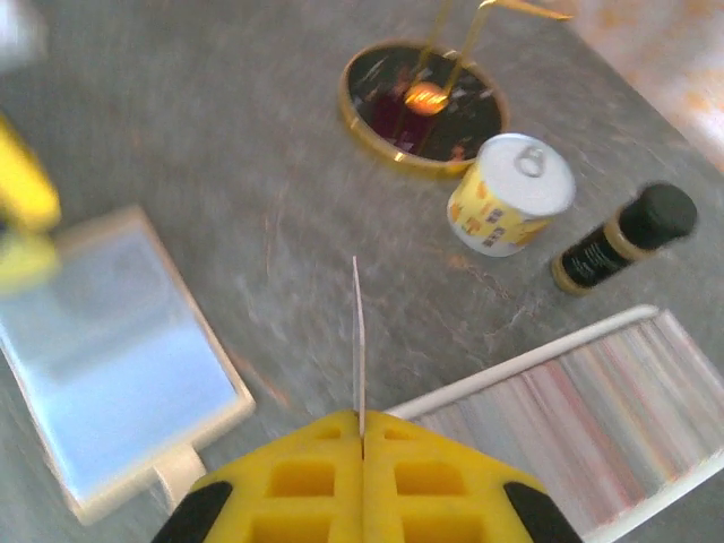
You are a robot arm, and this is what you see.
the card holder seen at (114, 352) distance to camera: 10.3 inches.
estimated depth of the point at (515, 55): 19.2 inches.
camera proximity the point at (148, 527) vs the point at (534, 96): The point at (148, 527).
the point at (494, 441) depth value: 9.2 inches.
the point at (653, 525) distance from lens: 11.3 inches.
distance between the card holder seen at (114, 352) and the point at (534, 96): 17.7 inches.
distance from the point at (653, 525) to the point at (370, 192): 12.0 inches.
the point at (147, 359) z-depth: 10.4 inches.
